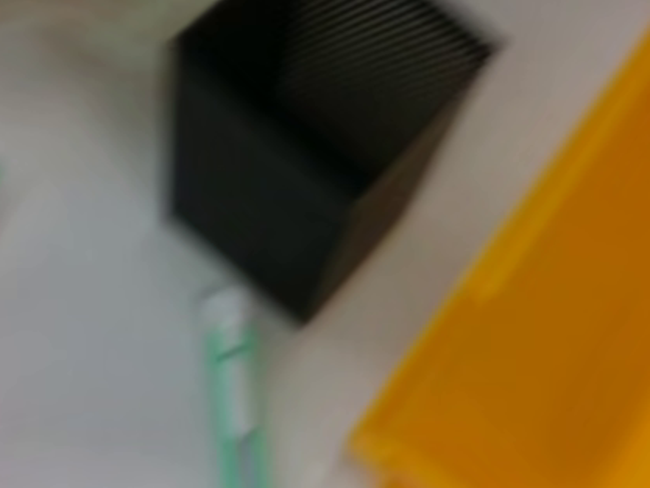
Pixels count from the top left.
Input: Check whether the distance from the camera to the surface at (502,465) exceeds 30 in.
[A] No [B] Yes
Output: A
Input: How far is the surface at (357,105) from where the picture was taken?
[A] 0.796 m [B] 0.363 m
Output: B
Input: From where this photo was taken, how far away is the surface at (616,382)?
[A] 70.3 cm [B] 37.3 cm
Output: B
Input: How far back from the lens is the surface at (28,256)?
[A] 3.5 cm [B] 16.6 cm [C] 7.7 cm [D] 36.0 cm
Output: D
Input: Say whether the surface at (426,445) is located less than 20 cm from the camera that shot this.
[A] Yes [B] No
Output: B
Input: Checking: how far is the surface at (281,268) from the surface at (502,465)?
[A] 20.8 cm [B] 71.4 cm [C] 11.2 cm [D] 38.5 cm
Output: C
